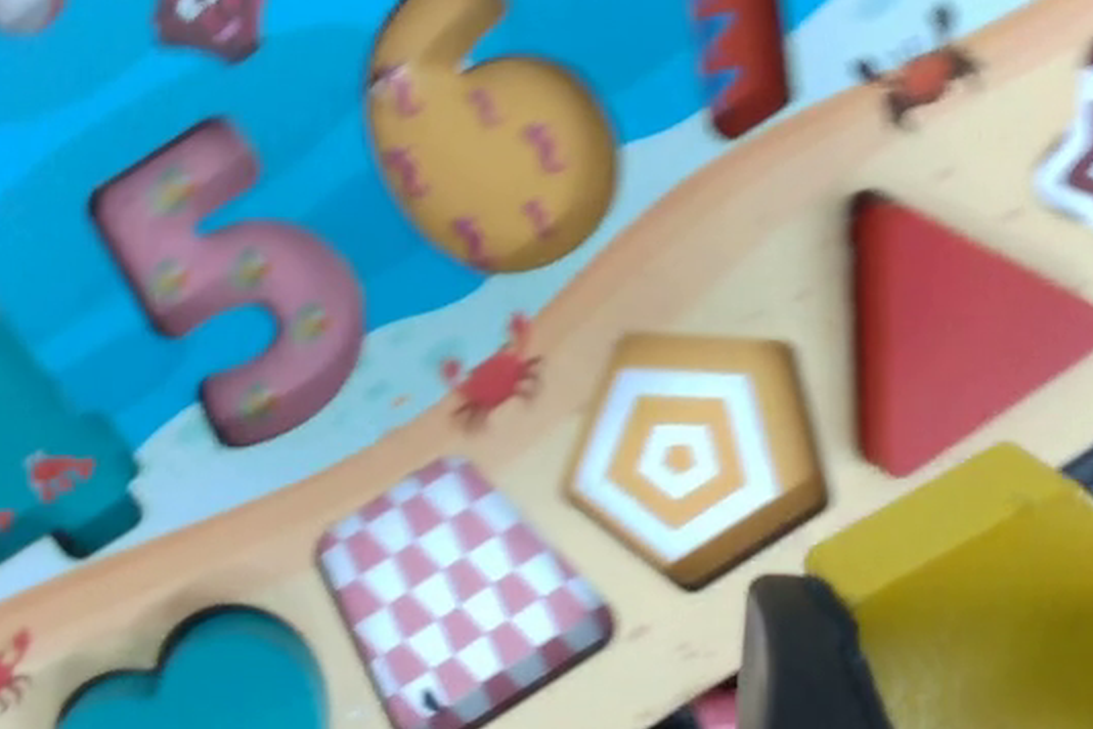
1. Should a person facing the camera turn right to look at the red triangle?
No
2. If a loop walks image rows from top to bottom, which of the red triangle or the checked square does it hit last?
The checked square
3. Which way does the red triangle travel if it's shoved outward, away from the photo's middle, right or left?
Right
